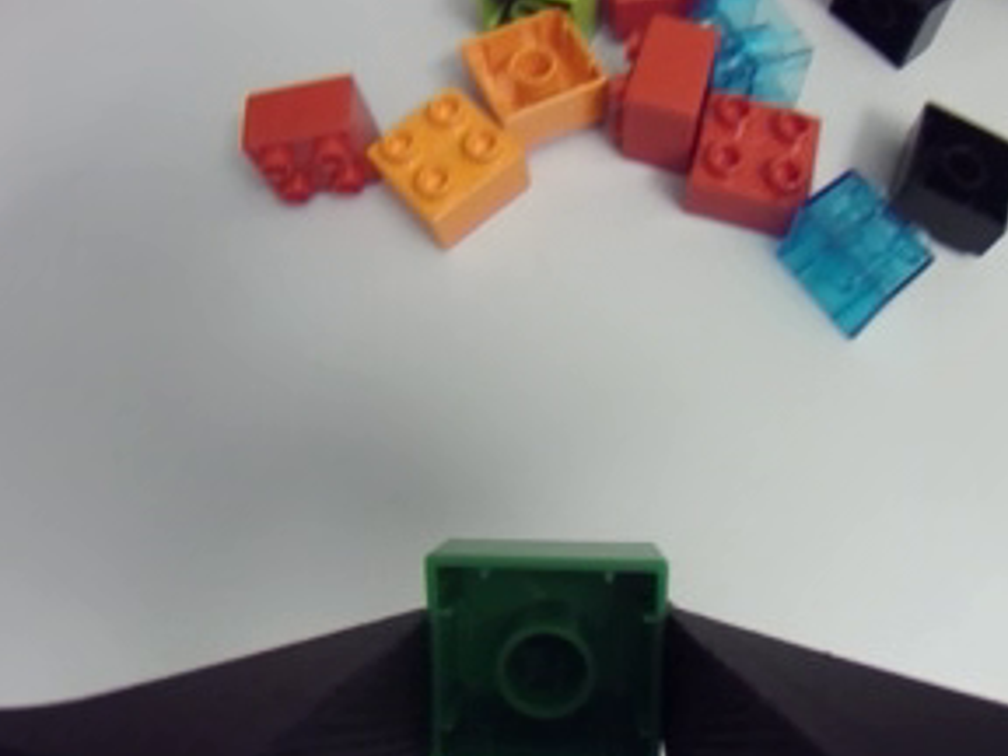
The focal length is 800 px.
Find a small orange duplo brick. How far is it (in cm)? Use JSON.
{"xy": [453, 159], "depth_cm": 20.1}
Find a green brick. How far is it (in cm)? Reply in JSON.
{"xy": [544, 610], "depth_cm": 9.7}
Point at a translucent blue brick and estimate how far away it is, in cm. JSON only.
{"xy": [855, 253], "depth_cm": 17.8}
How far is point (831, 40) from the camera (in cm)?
22.6
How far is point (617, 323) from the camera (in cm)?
20.9
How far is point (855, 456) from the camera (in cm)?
19.7
